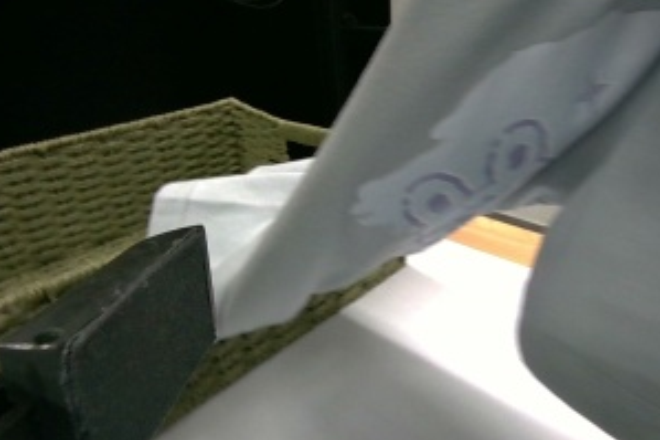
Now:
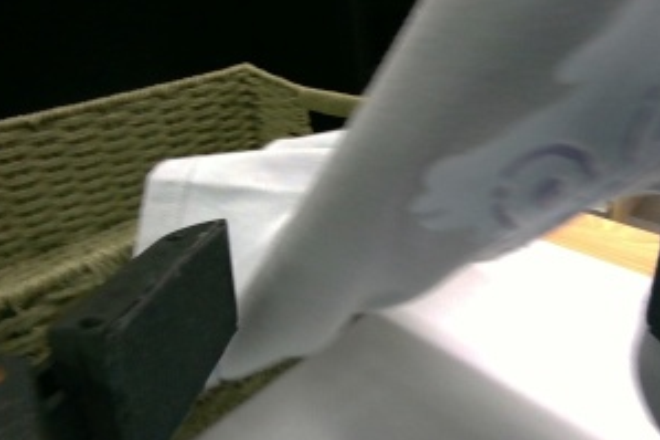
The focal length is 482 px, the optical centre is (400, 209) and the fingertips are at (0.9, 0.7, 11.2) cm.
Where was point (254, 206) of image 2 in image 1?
[240, 217]
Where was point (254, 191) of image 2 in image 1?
[240, 205]
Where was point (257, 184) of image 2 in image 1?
[242, 200]
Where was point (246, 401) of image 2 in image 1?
[230, 386]
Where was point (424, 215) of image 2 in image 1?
[359, 216]
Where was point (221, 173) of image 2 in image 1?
[214, 192]
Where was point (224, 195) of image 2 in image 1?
[215, 209]
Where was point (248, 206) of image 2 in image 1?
[234, 217]
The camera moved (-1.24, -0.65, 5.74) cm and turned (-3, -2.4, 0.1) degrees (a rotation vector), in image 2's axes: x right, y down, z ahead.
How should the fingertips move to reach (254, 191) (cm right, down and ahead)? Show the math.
Same point in image 1: (240, 205)
Lens distortion: small, but the point shifts too little to triangulate reliably
Estimated depth ≈ 20.5 cm
Right of the camera = (x − centre x) × depth ÷ focal length = (254 − 400) × 20.5 ÷ 482 = -6.2 cm
Down from the camera = (y − centre y) × depth ÷ focal length = (191 − 209) × 20.5 ÷ 482 = -0.8 cm
Offset = (right, down, depth) − fingertips = (-6.2, -0.8, 20.5) − (0.9, 0.7, 11.2) = (-7.1, -1.5, 9.3) cm
Is that point where the fingertips would close? no
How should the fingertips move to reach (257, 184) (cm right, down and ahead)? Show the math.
Same point in image 1: (242, 200)
Lens distortion: small
With the camera's turn undone = (242, 200) rotated by (3, 2.4, -0.1) degrees = (264, 175)
Parallax in y = 175 − 184 = -9 px, too small to triangulate
Estimated depth ≈ 20.7 cm
Right of the camera = (x − centre x) × depth ÷ focal length = (257 − 400) × 20.7 ÷ 482 = -6.1 cm
Down from the camera = (y − centre y) × depth ÷ focal length = (184 − 209) × 20.7 ÷ 482 = -1.1 cm
Offset = (right, down, depth) − fingertips = (-6.1, -1.1, 20.7) − (0.9, 0.7, 11.2) = (-7.0, -1.8, 9.5) cm
Is that point where the fingertips would close? no
